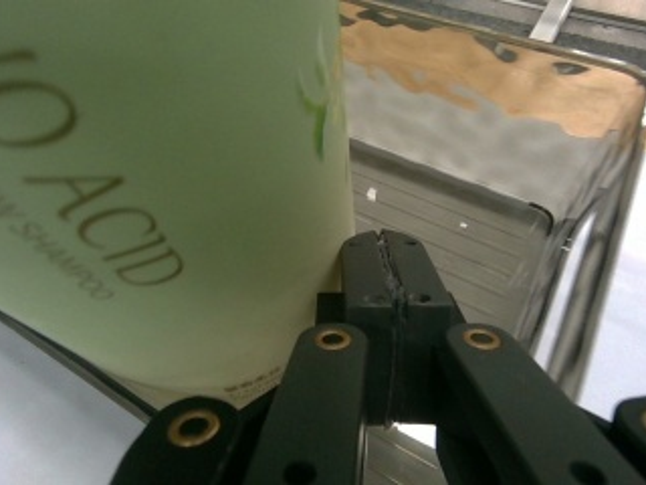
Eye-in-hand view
### Which sits further from the lens, the spot at x=588, y=279 or the spot at x=350, y=89? Tell me briefly.
That's the spot at x=350, y=89.

### Give me the depth of the spot at x=344, y=376. (Unit: meters) Round it. Tell me briefly.
Its depth is about 0.06 m.

### Quick one: the spot at x=471, y=154 nearer the lens than the spot at x=507, y=459? Yes or no?
No

### Need to know if the spot at x=610, y=148 is further from the camera than the spot at x=560, y=225. Yes or no?
No

